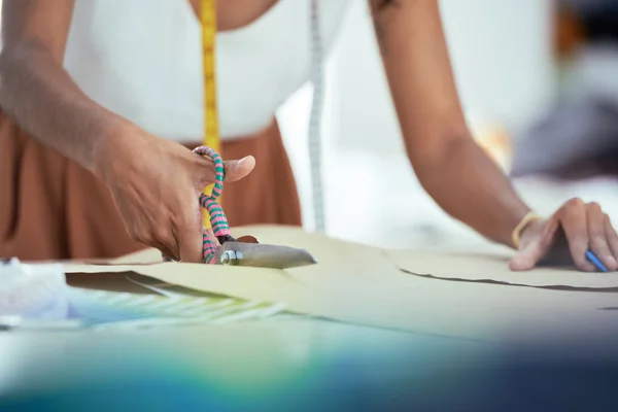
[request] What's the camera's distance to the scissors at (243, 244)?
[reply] 116 cm
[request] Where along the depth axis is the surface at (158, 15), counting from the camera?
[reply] 155 cm
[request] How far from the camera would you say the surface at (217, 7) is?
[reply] 162 cm
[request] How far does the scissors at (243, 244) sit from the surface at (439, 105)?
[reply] 59 cm
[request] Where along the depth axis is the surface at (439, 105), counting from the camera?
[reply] 165 cm
